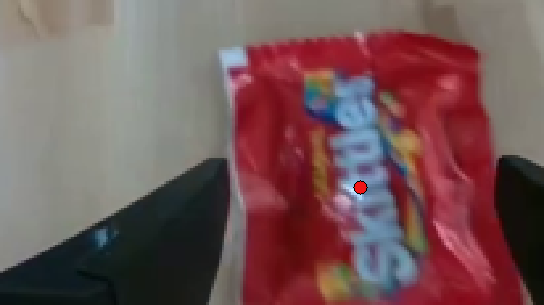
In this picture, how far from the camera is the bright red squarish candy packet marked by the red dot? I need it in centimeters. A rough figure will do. Around 14 centimetres.
